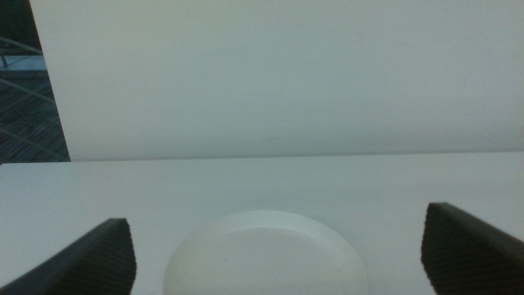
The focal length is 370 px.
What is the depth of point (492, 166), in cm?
57.9
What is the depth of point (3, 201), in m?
0.49
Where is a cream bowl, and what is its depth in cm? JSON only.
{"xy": [264, 254], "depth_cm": 40.4}
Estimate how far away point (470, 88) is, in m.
0.64
